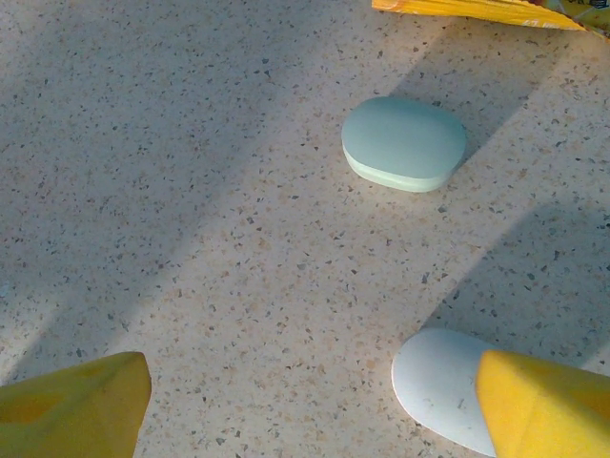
How far do you reckon the spot at pixel <50, 185> is from the pale-green case located at <404, 143>?
Approximately 0.230 metres.
distance from camera to the pale-green case located at <404, 143>?
Approximately 0.177 metres.
Could you estimate how far the spot at pixel <549, 436> is from the camera?
Approximately 0.067 metres.
Less than 0.5 metres from the camera: is that where the spot at pixel <326, 246> is? Answer yes or no.
Yes.
Find the distance between the spot at pixel <133, 144> and the camera.
Approximately 0.241 metres.
Please report the distance between the lens and the spot at pixel <471, 310>.
Approximately 0.175 metres.
Compute the norm of the vector from the spot at pixel <326, 246> to the spot at pixel <133, 144>.
Approximately 0.146 metres.
